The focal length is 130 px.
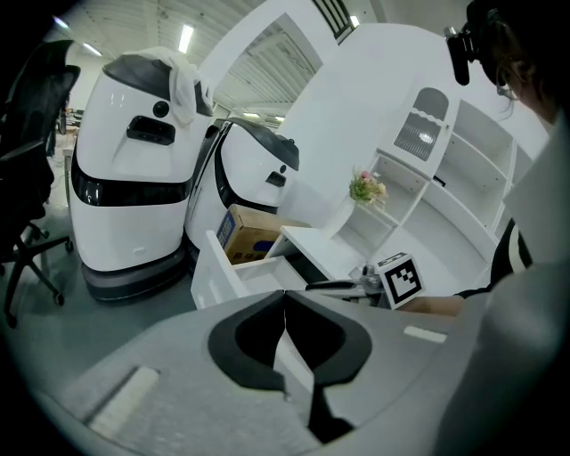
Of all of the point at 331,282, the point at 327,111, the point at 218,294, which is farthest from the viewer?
the point at 327,111

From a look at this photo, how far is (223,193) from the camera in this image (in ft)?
2.22

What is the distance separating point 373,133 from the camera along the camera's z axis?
2.528 ft

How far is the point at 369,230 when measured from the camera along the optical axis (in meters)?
0.79

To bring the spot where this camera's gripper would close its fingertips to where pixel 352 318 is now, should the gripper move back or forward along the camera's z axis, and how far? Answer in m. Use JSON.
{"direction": "back", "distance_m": 0.052}

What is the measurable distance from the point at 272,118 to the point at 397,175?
16.642ft

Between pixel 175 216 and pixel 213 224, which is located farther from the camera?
pixel 213 224

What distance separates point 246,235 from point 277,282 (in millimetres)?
221

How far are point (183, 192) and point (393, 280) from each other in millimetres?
777

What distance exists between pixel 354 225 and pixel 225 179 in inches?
33.06

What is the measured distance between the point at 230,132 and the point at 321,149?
0.74 meters

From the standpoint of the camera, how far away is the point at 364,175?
1.671 feet

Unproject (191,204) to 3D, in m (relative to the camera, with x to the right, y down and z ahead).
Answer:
(-0.619, -0.144, 0.778)

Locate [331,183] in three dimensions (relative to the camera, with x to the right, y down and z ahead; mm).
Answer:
(358, -331, 971)

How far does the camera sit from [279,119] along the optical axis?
3941mm

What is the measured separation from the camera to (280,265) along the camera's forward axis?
1.673 feet

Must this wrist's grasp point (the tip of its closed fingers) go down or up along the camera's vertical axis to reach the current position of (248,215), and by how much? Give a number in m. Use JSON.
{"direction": "up", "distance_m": 0.100}

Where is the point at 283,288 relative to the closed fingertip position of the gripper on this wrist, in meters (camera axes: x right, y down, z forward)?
(-0.013, 0.185, 0.380)

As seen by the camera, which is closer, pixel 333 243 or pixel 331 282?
pixel 331 282

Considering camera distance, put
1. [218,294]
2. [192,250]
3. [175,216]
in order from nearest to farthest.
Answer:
[218,294]
[175,216]
[192,250]

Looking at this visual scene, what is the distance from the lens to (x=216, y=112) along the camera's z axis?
178.44 inches

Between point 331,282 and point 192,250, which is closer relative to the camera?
point 331,282

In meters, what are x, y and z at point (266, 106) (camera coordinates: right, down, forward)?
(-0.609, -4.021, 3.608)

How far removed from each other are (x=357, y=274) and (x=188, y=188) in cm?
79.0

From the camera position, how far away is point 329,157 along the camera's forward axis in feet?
3.25

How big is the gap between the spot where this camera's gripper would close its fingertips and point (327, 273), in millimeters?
263

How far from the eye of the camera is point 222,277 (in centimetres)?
19.6
